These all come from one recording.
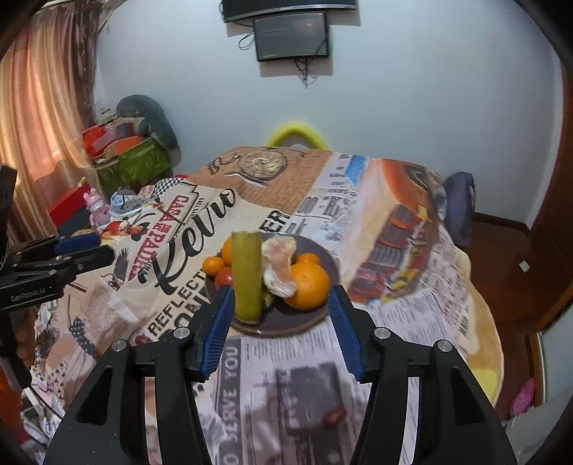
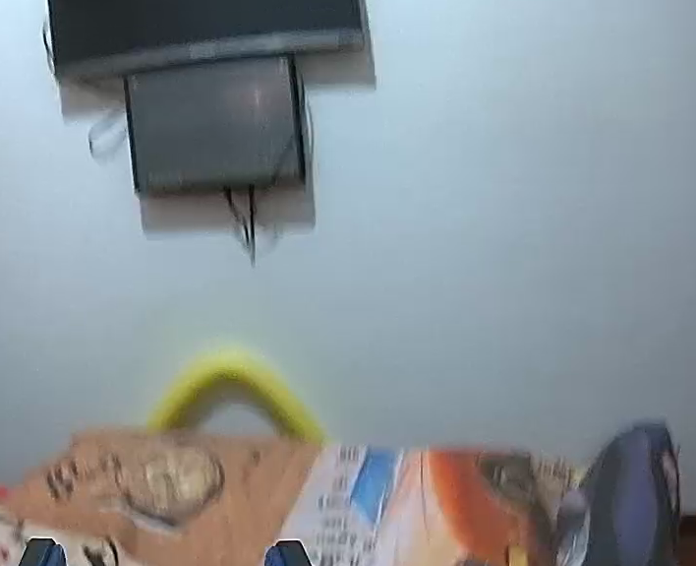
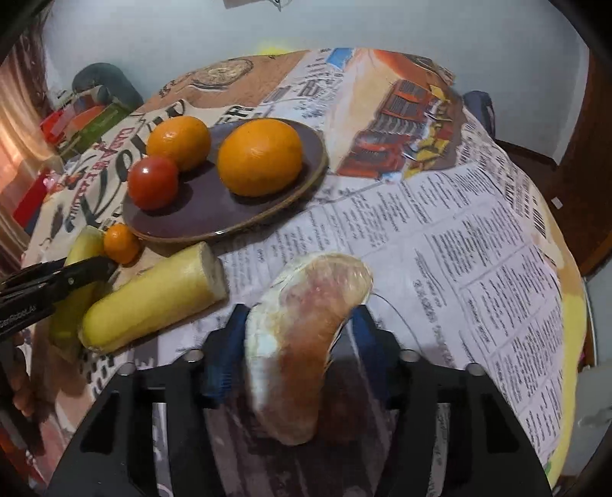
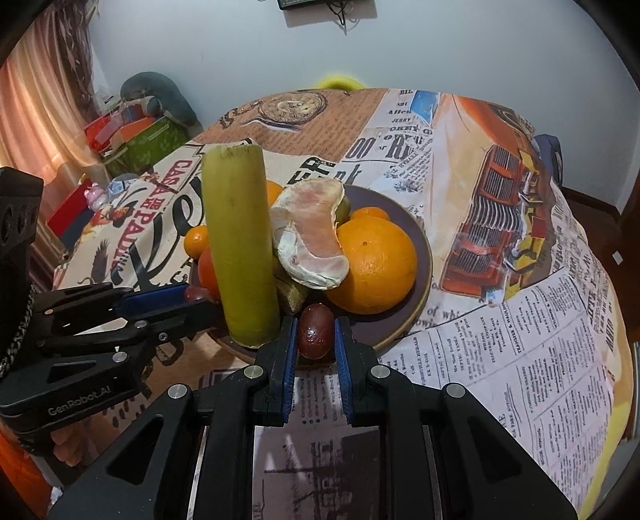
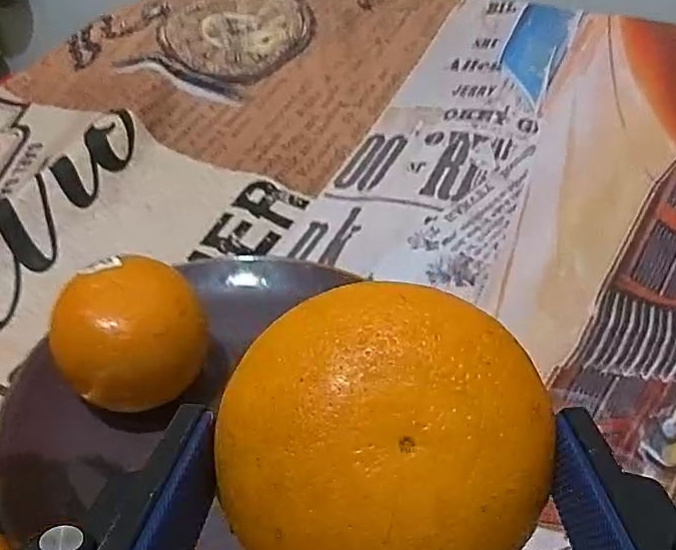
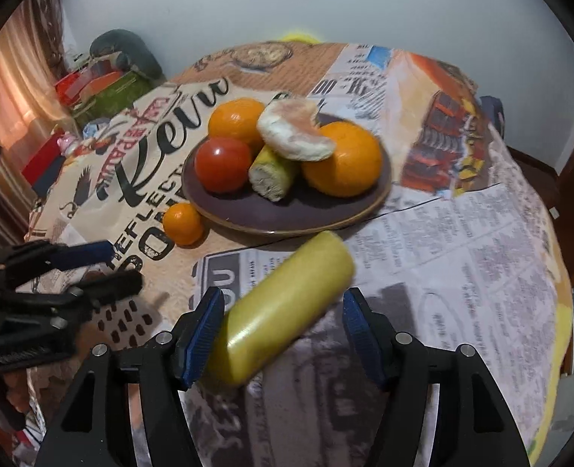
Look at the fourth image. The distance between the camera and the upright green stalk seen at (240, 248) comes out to 4.5 inches.
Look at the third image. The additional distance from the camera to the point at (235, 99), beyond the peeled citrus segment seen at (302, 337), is 8.4 inches.
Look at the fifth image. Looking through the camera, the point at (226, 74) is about 17.8 inches away.
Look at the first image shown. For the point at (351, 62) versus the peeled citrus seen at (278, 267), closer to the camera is the peeled citrus seen at (278, 267).
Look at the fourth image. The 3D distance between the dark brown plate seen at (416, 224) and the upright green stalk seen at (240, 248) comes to 5.8 inches.
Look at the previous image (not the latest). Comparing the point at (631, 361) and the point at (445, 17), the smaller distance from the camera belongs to the point at (631, 361).
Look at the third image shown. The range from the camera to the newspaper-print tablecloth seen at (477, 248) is 5.0 inches.
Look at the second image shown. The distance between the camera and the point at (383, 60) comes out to 54.6 inches.
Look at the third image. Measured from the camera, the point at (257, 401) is 3.4 inches away.
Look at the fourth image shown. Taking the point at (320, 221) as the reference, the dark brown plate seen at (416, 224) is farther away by 1.6 inches.
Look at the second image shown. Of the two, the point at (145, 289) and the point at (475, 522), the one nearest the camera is the point at (475, 522).
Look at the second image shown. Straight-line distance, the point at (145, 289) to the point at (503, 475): 40.6 inches.
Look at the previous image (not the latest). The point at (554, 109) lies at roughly 14.9 inches from the camera.
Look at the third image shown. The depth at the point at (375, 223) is 5.8 inches.
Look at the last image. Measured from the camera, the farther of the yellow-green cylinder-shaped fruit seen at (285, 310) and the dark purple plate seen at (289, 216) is the dark purple plate.
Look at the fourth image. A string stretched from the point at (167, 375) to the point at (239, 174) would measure 6.3 inches.
